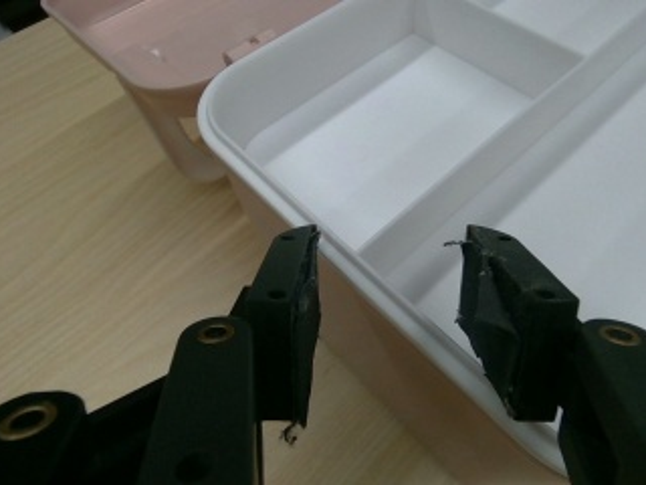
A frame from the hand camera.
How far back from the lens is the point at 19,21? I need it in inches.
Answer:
Depth: 63.3 in.
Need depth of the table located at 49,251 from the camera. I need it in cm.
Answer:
About 27.9 cm from the camera.
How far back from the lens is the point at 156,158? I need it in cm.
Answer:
Around 31.1 cm.
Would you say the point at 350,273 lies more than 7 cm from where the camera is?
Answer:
yes
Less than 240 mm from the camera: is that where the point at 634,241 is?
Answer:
yes
